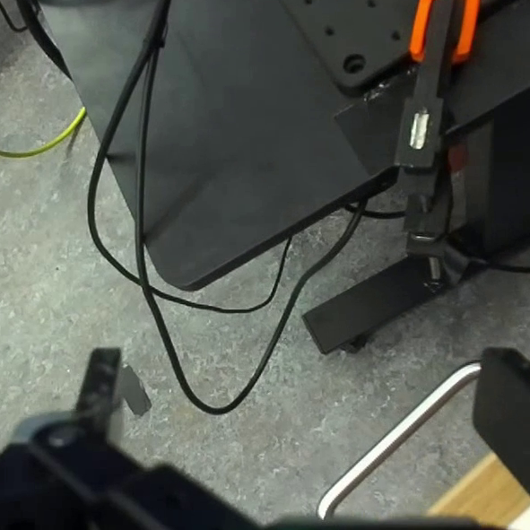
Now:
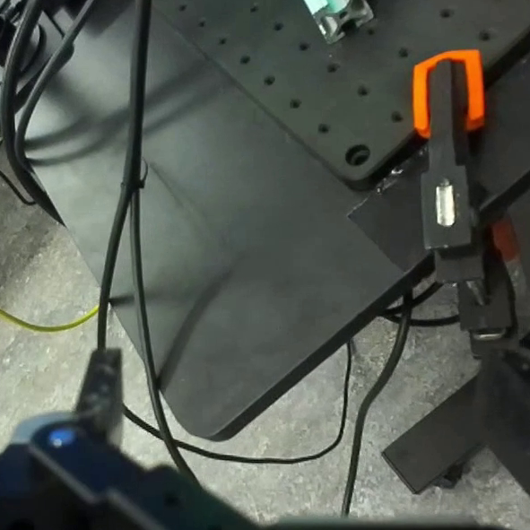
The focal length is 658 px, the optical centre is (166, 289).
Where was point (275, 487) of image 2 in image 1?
[202, 332]
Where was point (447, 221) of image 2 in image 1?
[418, 145]
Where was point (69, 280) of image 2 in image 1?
[30, 106]
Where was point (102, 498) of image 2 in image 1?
on the gripper
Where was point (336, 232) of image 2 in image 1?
[321, 130]
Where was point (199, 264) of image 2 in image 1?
[194, 135]
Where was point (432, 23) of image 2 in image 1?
out of view
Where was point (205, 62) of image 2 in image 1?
out of view
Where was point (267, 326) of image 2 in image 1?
[246, 202]
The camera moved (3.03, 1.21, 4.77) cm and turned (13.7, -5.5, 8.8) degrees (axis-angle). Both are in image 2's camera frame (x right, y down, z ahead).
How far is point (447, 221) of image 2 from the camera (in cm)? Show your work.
In image 1: (418, 145)
Lens distortion: small
Corrected for the turn = (418, 145) rotated by (-13.7, 5.5, -8.8) degrees = (471, 260)
Parallax in y = 260 − 221 = 39 px
Pixels from centre = 260 − 289 = -29 px
Depth = (focal length × move down − pixels from centre × move ahead) ÷ parallax = (658 × 1.21 − (-29) × 4.77) ÷ 39 = (796.18 − (-138.33)) ÷ 39 = 934.51 ÷ 39 = 24.0 cm
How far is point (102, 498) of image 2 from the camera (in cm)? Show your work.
In image 1: it moves with the camera, so can't triangulate
Depth ≈ 9.4 cm
